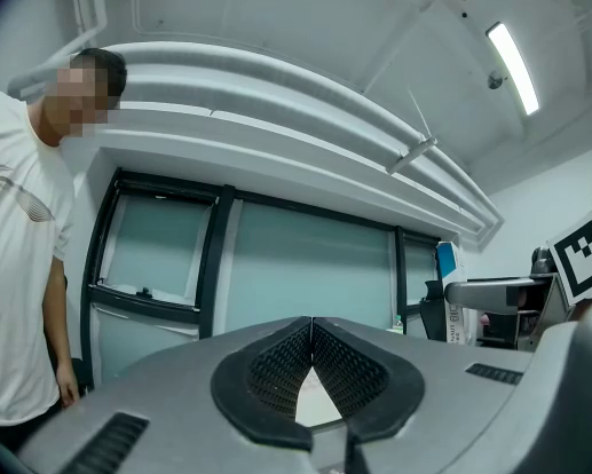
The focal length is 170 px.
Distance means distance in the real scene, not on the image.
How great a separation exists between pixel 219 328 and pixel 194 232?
0.67m

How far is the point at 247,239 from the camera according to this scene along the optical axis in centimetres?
124.8

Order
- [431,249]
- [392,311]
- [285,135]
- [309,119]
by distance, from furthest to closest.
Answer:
[431,249], [392,311], [285,135], [309,119]

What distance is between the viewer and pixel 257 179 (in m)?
1.10

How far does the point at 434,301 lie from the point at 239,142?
1.91m

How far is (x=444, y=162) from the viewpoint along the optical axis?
0.92 meters

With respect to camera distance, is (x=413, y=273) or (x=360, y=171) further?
(x=413, y=273)

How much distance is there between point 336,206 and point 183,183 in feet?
3.88

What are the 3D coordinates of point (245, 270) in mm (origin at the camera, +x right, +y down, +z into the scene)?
(-358, 240, 1203)

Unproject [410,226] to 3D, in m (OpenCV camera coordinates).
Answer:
(1.229, -0.111, 1.626)

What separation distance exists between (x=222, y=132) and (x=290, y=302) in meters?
1.25

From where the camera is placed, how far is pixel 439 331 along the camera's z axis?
1043 mm

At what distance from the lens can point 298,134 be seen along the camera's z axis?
3.250ft

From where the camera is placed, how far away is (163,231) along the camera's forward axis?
106.8 cm

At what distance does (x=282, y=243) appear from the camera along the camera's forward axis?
1317 millimetres

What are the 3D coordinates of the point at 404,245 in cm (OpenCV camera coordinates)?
(121.5, 10.5, 172.0)

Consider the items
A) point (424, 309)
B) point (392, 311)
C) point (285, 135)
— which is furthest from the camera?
point (392, 311)

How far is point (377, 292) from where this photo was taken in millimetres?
1495

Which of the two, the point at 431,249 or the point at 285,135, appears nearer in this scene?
the point at 285,135

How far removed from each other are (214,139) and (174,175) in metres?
0.41

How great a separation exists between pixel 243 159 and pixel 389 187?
3.853 ft

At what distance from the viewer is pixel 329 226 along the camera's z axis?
1.47 m

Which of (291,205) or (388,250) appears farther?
(388,250)
